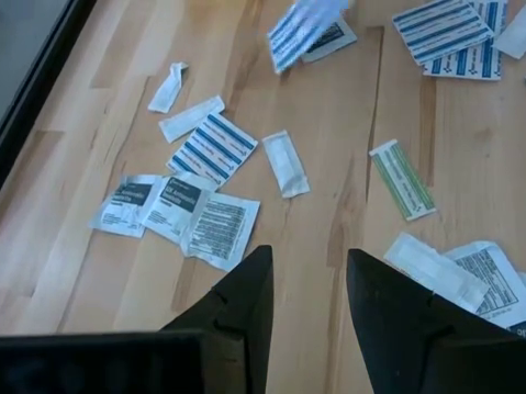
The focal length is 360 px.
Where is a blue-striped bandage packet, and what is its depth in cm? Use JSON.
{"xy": [217, 147], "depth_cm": 30.3}
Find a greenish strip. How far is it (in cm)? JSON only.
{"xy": [405, 212], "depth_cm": 24.0}
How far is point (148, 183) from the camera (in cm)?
30.4
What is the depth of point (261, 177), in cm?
28.1
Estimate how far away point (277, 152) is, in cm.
28.6
